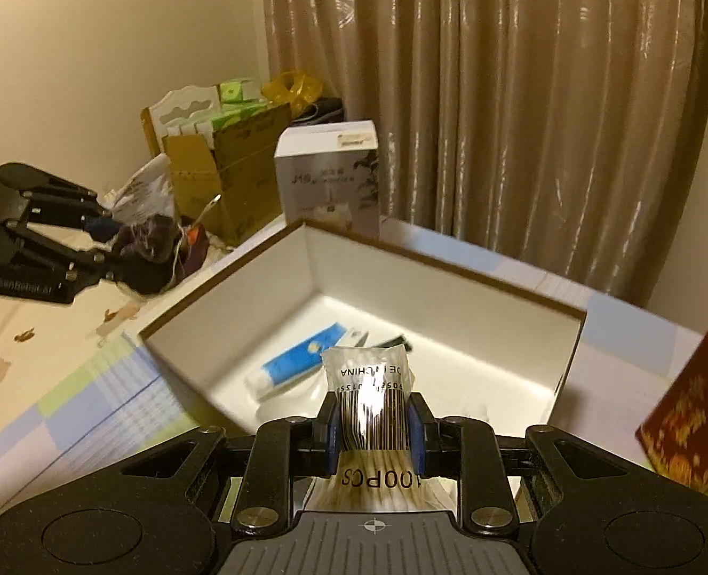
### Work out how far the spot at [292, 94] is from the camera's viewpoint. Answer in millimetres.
1448

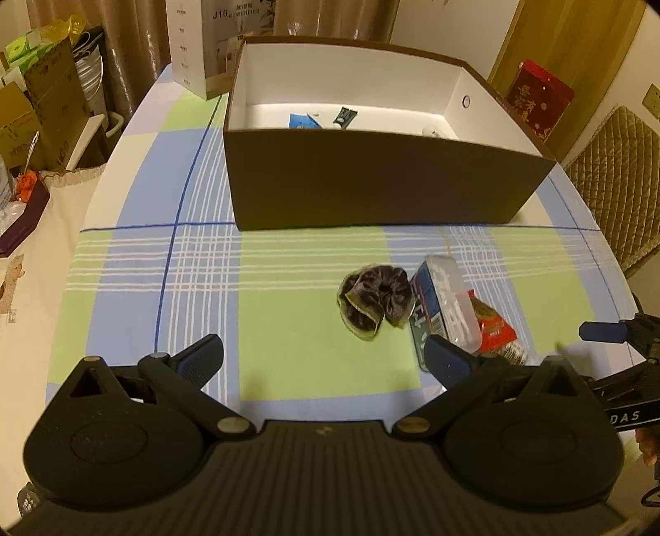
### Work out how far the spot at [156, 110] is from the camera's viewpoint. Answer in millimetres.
395

